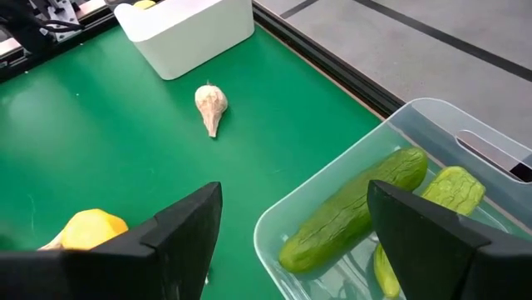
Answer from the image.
Work out how far the gripper fingertips are from the cucumber located at 337,225. (Unit: centimeters) Tell me briefly.
Measured from the fingertips, the cucumber located at 337,225 is 13.0 centimetres away.
